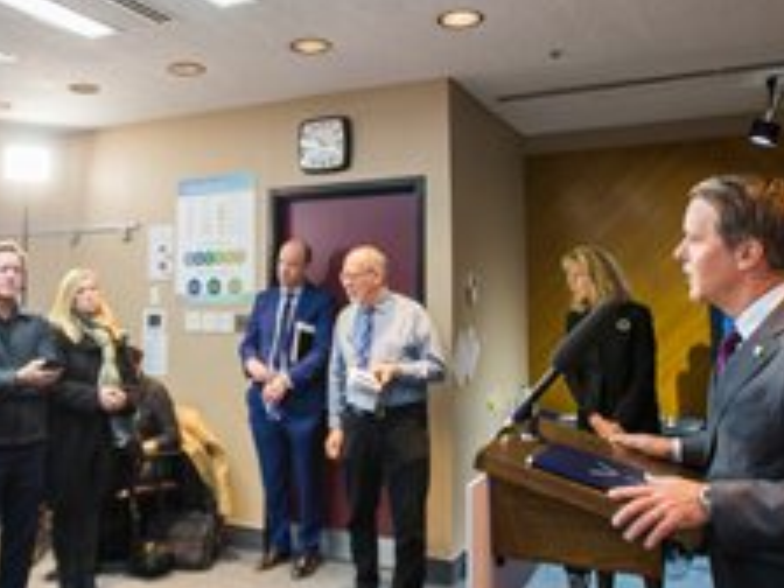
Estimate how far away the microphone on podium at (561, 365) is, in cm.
145.9
